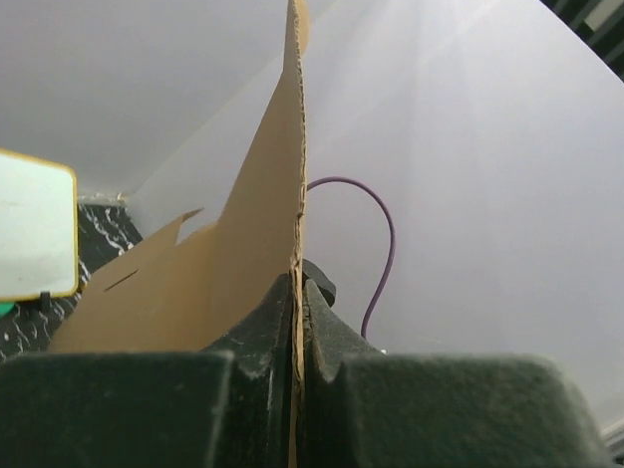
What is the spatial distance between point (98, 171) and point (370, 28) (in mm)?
670

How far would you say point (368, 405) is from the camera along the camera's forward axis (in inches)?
1.20

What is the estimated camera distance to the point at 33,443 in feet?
0.093

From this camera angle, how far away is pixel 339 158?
33.53 inches

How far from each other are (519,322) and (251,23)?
79.4 cm

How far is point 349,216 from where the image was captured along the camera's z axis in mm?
842

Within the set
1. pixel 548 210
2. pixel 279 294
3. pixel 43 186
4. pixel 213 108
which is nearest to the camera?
pixel 279 294

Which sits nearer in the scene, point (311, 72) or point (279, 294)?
point (279, 294)

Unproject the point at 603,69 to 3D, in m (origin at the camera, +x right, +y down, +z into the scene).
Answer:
(0.525, -0.297, 0.711)

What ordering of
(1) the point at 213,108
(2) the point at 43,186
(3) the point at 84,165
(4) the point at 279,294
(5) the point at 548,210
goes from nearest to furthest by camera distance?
(4) the point at 279,294 < (2) the point at 43,186 < (5) the point at 548,210 < (3) the point at 84,165 < (1) the point at 213,108

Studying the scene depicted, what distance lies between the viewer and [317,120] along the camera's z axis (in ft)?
2.835

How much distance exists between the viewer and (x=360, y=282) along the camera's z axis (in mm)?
835

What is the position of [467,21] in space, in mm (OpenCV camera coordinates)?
(306, -421, 775)

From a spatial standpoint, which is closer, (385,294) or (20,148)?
(20,148)

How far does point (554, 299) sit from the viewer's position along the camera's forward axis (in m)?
0.746

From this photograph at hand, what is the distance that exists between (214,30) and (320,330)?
0.784 meters

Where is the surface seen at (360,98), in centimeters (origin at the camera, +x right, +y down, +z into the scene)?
(10.3, -29.0, 83.5)

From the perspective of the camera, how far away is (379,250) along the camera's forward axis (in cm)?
82.4

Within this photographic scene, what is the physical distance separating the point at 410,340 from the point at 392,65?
57.4 cm

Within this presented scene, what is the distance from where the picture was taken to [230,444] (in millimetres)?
38

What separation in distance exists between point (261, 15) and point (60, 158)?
489 millimetres

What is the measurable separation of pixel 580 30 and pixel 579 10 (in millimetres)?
128
